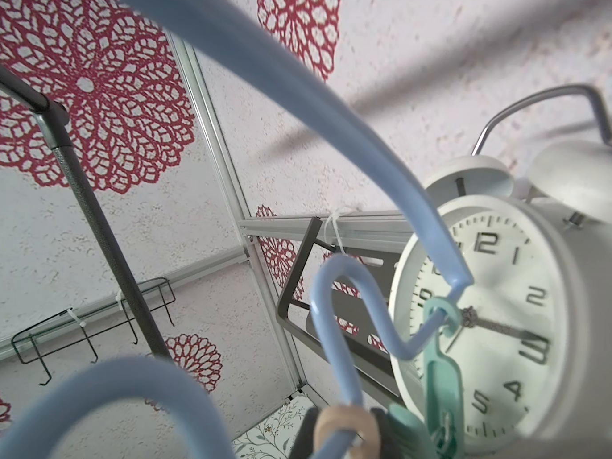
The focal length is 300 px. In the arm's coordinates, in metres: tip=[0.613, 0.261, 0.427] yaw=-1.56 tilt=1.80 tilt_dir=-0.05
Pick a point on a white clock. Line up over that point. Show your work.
White clock: pixel (573, 346)
Spot straight below the gripper: (347, 426)
Offset right in the image ~ 0.070 m
Offset up in the image ~ -0.002 m
Image right, in the arm's axes = (cos(yaw), sin(yaw)) = (cos(-1.56), sin(-1.56)) = (0.011, -1.000)
Image up, in the arm's axes = (-sin(yaw), cos(yaw)) = (1.000, 0.011)
Move = offset right * image right + offset up * image up = 0.070 * (0.011, -1.000) + (-0.002) * (1.000, 0.011) = (-0.001, -0.070) m
Goal = tip + move = (0.613, 0.261) + (-0.001, -0.070) = (0.612, 0.191) m
Length of the move = sqrt((-0.001)**2 + (-0.070)**2) = 0.070 m
Lined up already (within 0.02 m)? 0.070 >= 0.02, so no
